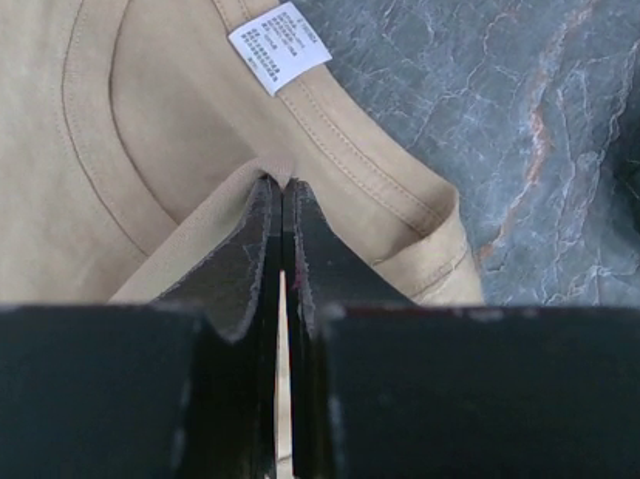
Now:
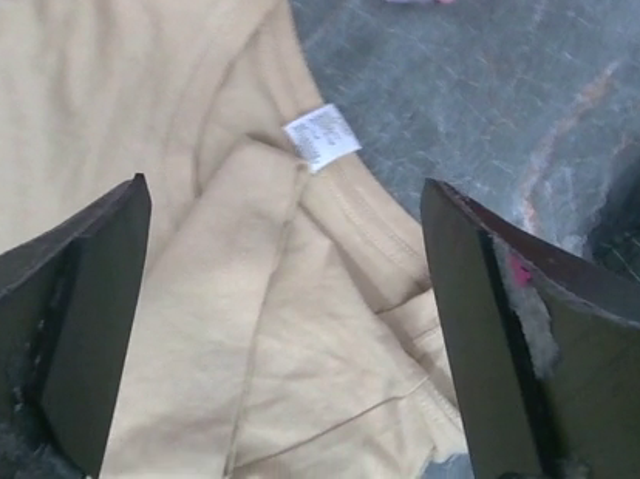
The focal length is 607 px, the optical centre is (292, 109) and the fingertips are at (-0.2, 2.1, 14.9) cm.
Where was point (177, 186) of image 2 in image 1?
[87, 122]
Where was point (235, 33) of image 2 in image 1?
out of view
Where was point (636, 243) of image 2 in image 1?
out of view
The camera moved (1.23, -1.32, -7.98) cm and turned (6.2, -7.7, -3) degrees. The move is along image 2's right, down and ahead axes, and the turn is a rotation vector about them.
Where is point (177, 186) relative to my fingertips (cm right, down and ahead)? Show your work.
Same point in image 1: (87, 122)
Lens distortion: small
Corrected for the turn = (87, 122) rotated by (-6.2, 7.7, 3) degrees = (171, 178)
Disparity in y = 178 - 186 = -8 px, too small to triangulate
Depth by eye ≈ 32.4 cm
Right of the camera = (x - centre x) * depth / focal length = (177 - 292) * 32.4 / 607 = -6.1 cm
Down from the camera = (y - centre y) * depth / focal length = (186 - 109) * 32.4 / 607 = 4.1 cm
From the fingertips = (right, down, depth) - fingertips = (-6.1, 4.1, 32.4) - (-0.2, 2.1, 14.9) = (-5.9, 2.0, 17.5) cm
Would the fingertips close on that exact spot? no
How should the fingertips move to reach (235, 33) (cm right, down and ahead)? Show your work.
Same point in image 1: out of view, so can't triangulate
Depth by eye ≈ 32.6 cm
Right of the camera = (x - centre x) * depth / focal length = (235 - 292) * 32.6 / 607 = -3.1 cm
Down from the camera = (y - centre y) * depth / focal length = (33 - 109) * 32.6 / 607 = -4.1 cm
From the fingertips = (right, down, depth) - fingertips = (-3.1, -4.1, 32.6) - (-0.2, 2.1, 14.9) = (-2.9, -6.2, 17.7) cm
Would the fingertips close on that exact spot? no
